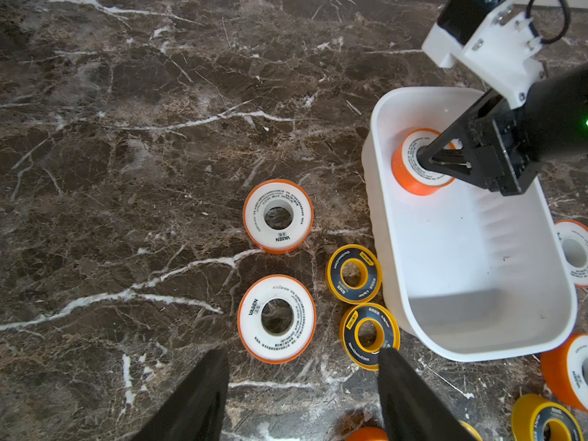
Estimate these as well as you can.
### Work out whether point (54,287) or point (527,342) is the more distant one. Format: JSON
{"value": "point (54,287)"}

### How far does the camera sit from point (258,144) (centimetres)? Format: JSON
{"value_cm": 29.7}

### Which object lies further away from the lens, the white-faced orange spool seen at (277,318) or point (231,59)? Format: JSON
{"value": "point (231,59)"}

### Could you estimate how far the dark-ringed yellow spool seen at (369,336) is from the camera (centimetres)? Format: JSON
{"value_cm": 24.8}

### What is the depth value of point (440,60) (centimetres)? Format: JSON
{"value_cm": 20.1}

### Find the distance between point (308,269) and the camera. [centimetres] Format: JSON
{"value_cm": 26.3}

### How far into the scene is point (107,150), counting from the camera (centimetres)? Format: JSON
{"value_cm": 28.1}

